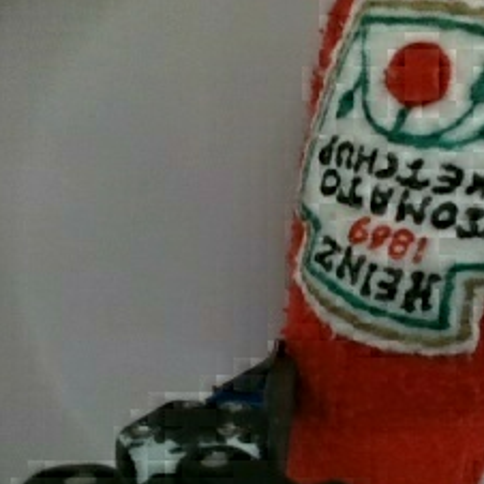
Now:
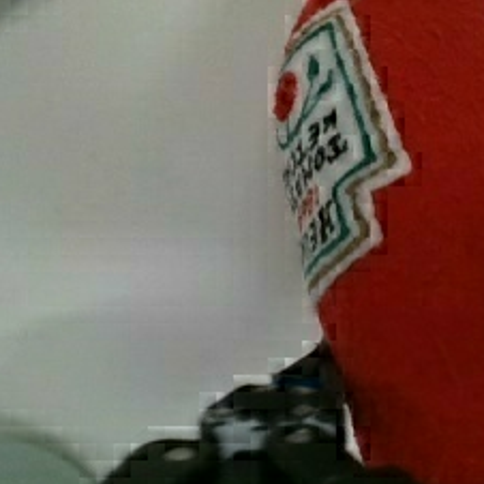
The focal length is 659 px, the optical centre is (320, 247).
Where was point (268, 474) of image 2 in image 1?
on the gripper
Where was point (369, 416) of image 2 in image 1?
moved
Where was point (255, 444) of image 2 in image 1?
on the gripper
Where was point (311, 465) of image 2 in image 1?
on the gripper
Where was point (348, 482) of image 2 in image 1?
on the gripper
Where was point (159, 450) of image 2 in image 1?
on the gripper
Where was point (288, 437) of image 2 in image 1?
on the gripper
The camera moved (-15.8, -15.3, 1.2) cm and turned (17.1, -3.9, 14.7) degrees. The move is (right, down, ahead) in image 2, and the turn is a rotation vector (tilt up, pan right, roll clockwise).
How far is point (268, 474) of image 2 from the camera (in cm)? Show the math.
Match in image 1: it moves with the camera, so can't triangulate
Estimated depth ≈ 10.4 cm
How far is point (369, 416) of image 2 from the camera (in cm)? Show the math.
Match in image 1: it moved, so can't triangulate
Estimated depth ≈ 13.7 cm
